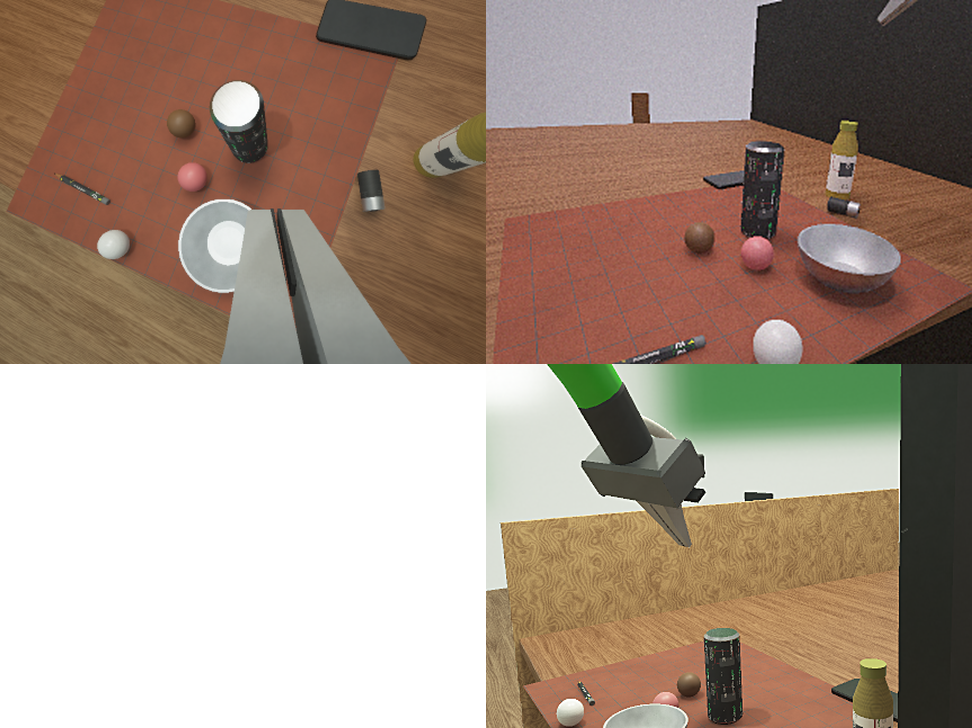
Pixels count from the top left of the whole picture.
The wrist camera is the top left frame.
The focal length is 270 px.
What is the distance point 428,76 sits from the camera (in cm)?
37.2

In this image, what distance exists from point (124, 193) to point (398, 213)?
38.4cm

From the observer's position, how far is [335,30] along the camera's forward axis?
390 millimetres

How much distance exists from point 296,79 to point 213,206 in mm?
221

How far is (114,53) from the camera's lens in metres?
0.439

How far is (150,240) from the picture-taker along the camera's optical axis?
0.380m

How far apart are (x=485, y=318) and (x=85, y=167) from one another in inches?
22.61

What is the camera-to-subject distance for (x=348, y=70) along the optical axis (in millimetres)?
386

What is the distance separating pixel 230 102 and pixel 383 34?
0.276 metres

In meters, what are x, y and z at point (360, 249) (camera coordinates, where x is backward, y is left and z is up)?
(-0.345, -0.152, -0.089)

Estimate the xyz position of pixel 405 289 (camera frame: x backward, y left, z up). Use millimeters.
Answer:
(-330, -203, -135)

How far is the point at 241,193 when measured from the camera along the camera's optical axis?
0.375m

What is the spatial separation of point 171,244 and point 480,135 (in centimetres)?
36.8

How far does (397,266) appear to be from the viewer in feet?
1.102

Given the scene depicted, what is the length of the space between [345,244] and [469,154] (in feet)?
0.542

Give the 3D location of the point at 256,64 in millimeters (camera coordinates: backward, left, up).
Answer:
(-405, -20, 175)

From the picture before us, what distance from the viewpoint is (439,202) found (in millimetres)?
343

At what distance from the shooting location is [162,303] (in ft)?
3.399

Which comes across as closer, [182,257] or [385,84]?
[182,257]
